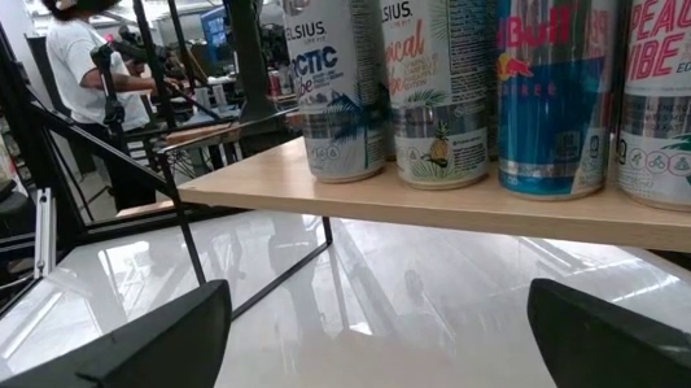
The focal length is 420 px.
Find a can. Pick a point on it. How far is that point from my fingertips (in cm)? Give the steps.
Where the fingertips would meet: pixel (380, 305), depth ≈ 10.9 cm
Can: pixel (556, 33), depth ≈ 18.3 cm
Forward = object depth − fingertip depth = 18.3 − 10.9 = 7.4 cm
Right of the fingertips ≈ 8.5 cm
Down from the fingertips ≈ -10.7 cm
Distance = √(forward² + right² + down²) = √(7.4² + 8.5² + (-10.7)²) = 15.5 cm
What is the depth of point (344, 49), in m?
0.260
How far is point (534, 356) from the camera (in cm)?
32.6
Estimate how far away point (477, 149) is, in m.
0.245
